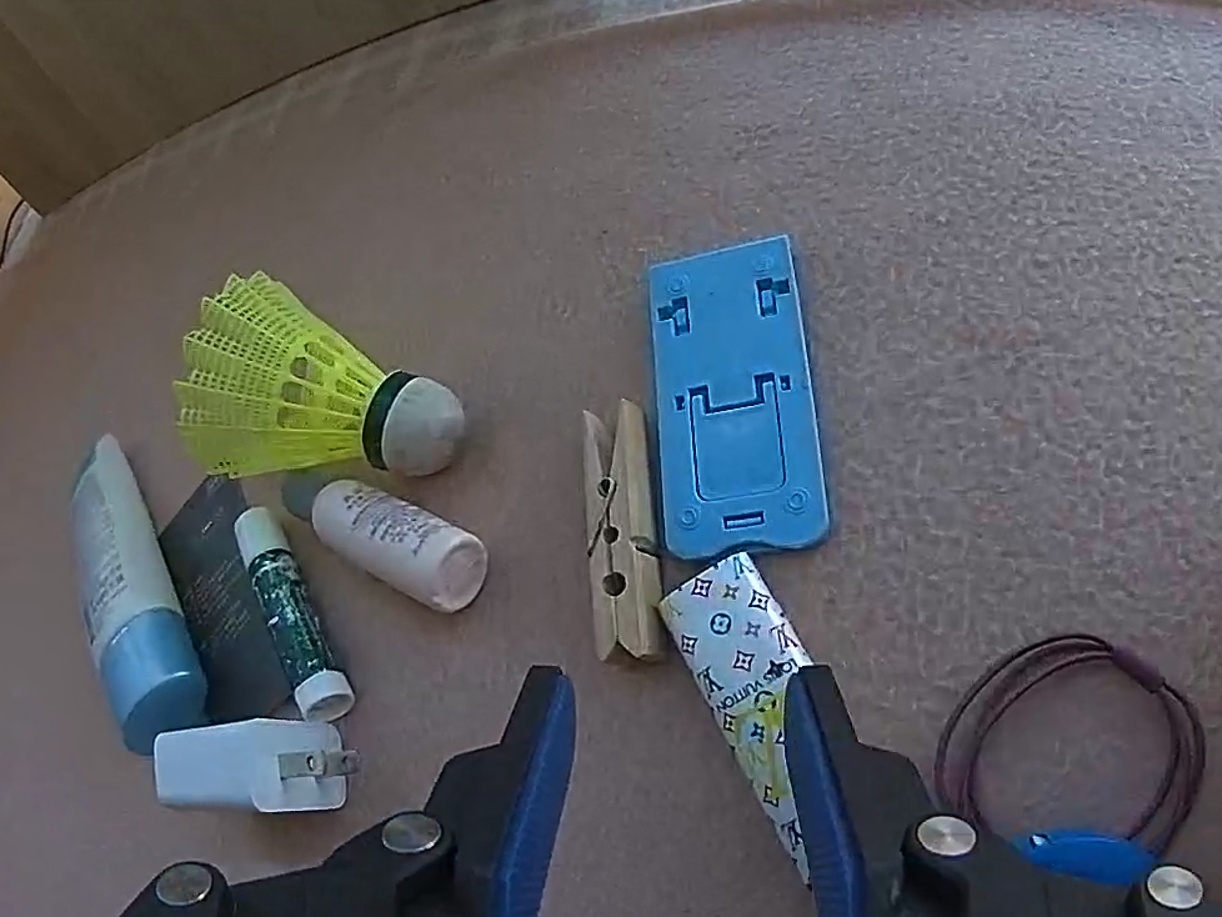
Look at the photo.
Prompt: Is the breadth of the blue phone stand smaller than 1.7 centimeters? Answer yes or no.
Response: no

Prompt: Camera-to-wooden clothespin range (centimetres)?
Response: approx. 16.7 centimeters

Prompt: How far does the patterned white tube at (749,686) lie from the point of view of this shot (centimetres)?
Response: approx. 14.9 centimeters

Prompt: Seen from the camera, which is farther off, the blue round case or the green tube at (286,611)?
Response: the green tube

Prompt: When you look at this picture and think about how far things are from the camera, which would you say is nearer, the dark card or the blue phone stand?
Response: the blue phone stand

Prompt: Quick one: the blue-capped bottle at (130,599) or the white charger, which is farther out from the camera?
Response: the blue-capped bottle

